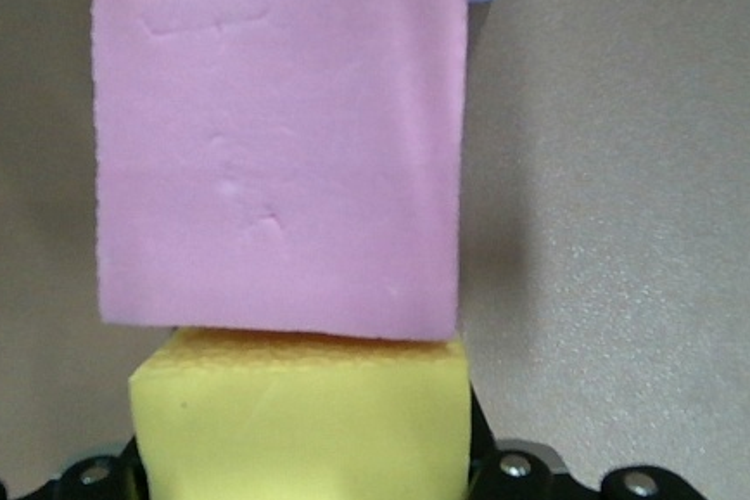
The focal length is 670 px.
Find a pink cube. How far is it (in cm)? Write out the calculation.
Location: (280, 121)
Endpoints: (99, 159), (458, 159)
Size in pixels = 458 − 99 = 359 px
Actual size ≈ 6.1 cm
Depth = focal length × actual size ÷ size in pixels = 670 × 6.1 ÷ 359 = 11.4 cm
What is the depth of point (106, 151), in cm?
11.3
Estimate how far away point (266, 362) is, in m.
0.119
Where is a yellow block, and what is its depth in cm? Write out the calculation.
Location: (299, 450)
Endpoints: (140, 448), (467, 448)
Size in pixels = 467 − 140 = 327 px
Actual size ≈ 5.9 cm
Depth = focal length × actual size ÷ size in pixels = 670 × 5.9 ÷ 327 = 12.1 cm
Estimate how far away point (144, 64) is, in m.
0.111
